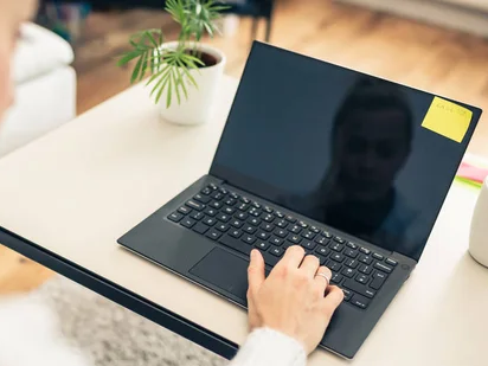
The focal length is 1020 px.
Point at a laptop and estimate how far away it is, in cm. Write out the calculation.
Position in the image: (318, 184)
Endpoints: (140, 255), (477, 120)
Span in pixels = √((477 - 140)² + (255 - 120)²) = 363 px
True span ≈ 43.5 cm
Distance = focal length · true span / span in pixels = 1020 · 43.5 / 363 = 122.2 cm
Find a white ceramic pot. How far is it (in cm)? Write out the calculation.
Position in the image: (198, 92)
Endpoints: (179, 123), (217, 49)
Span in pixels = √((217 - 179)² + (123 - 49)²) = 83 px
True span ≈ 11.8 cm
Distance = focal length · true span / span in pixels = 1020 · 11.8 / 83 = 145.0 cm
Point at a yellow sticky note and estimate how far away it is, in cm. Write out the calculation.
Position in the image: (448, 119)
Endpoints: (427, 111), (468, 127)
Span in pixels = √((468 - 427)² + (127 - 111)²) = 44 px
True span ≈ 5.1 cm
Distance = focal length · true span / span in pixels = 1020 · 5.1 / 44 = 118.2 cm
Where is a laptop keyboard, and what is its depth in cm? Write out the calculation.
Position in the image: (281, 235)
Endpoints: (186, 201), (385, 280)
Span in pixels = √((385 - 186)² + (280 - 201)²) = 214 px
True span ≈ 25.4 cm
Distance = focal length · true span / span in pixels = 1020 · 25.4 / 214 = 121.1 cm
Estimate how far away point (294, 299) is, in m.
1.097
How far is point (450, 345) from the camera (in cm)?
111.3
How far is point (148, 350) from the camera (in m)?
1.783
